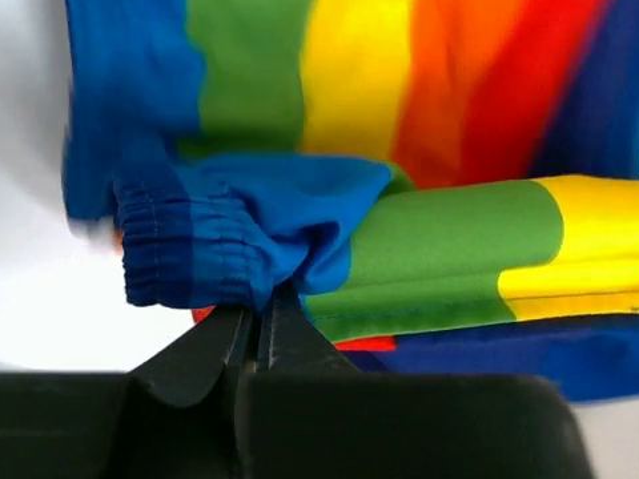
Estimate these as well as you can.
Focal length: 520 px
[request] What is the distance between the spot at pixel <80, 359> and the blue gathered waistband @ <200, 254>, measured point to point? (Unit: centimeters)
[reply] 27.5cm
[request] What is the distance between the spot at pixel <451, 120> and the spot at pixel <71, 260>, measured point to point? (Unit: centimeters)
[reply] 22.4cm
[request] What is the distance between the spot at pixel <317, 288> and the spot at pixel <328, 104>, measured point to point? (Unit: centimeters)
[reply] 12.0cm
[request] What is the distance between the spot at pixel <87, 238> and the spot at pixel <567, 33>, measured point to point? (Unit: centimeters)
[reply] 26.5cm
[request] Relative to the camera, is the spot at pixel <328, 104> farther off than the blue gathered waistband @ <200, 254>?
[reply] Yes
